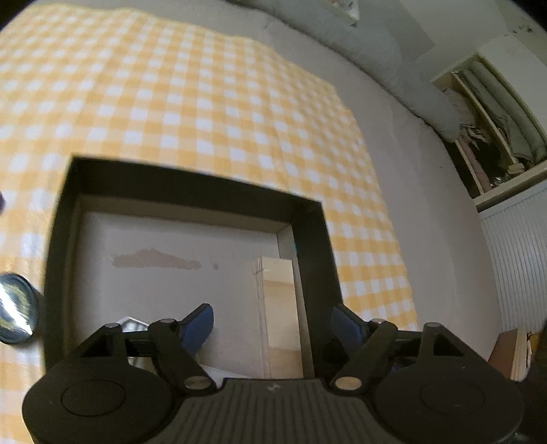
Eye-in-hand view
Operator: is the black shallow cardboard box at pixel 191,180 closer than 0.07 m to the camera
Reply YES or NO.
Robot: NO.
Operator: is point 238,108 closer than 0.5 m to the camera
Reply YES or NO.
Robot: YES.
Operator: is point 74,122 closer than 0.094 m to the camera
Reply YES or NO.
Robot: NO.
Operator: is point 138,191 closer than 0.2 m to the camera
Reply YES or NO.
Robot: YES.
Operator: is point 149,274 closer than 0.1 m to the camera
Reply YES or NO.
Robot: NO.
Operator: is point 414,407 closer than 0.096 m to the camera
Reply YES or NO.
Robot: YES.
